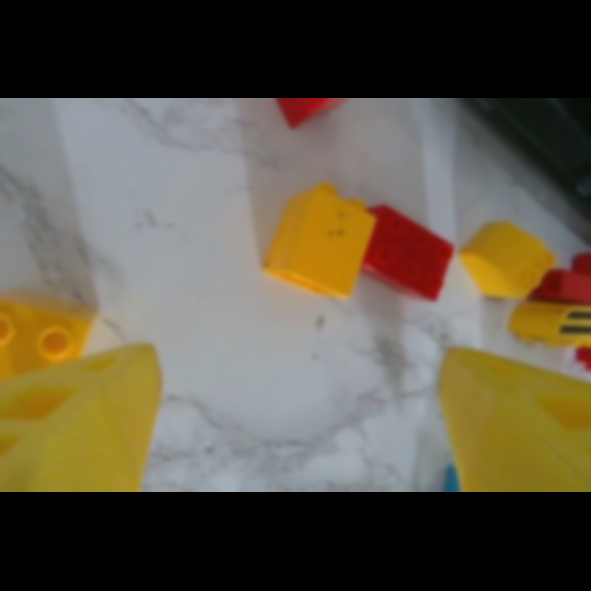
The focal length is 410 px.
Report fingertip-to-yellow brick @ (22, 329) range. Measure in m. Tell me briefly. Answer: My estimate: 0.089 m.
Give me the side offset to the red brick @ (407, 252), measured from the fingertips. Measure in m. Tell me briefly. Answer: I'd say 0.051 m right.
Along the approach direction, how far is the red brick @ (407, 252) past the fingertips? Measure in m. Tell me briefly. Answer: 0.102 m or so.
